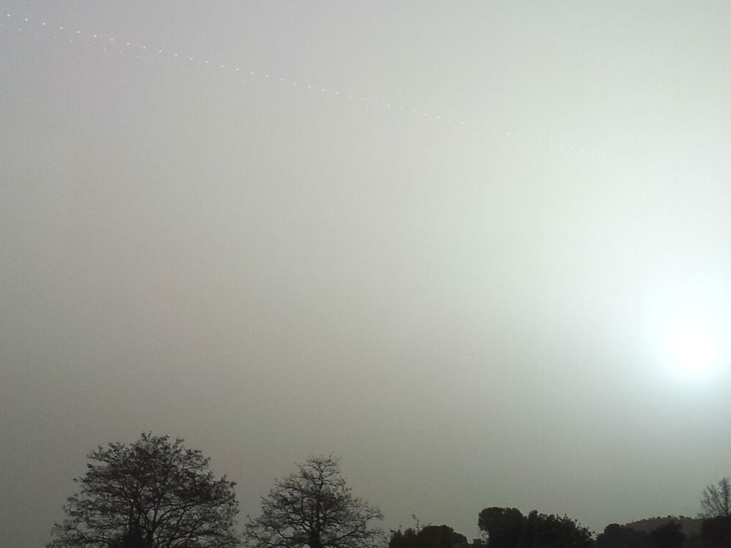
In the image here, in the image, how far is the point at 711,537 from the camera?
39.9 m

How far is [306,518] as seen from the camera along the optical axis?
47.0m

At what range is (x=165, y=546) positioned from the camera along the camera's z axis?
35217 millimetres

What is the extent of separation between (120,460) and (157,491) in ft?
7.81

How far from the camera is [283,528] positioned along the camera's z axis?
46699 mm

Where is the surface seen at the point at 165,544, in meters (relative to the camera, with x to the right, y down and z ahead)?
(-9.60, 12.99, 35.24)

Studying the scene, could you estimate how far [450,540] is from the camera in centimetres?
7048

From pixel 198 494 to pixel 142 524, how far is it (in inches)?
116

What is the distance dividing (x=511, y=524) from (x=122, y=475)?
83.1 ft

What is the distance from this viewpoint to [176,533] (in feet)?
117

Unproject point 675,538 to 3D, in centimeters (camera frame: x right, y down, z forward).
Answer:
(2092, 1813, 5260)

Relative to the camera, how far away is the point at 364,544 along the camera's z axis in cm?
4724

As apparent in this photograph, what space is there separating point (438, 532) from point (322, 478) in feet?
46.4

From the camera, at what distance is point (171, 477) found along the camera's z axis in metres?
36.2

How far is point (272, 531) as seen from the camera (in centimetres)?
4660

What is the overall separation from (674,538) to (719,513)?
8276 mm

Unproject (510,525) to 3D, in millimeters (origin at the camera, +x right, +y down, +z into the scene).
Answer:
(9016, 16053, 48177)
